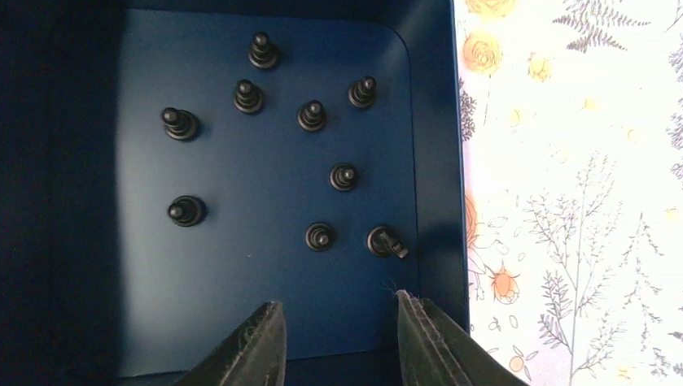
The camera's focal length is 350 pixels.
Distance of the dark blue tray seen at (x=240, y=275) from the lens? No need to be exact. -> Around 0.18 m
Say the depth of the spot at pixel (x=330, y=170). No need to be exact. -> Around 0.19 m
Work out how far the spot at pixel (x=96, y=214) is from the camera's viewpoint. No need to be exact. -> Around 0.17 m
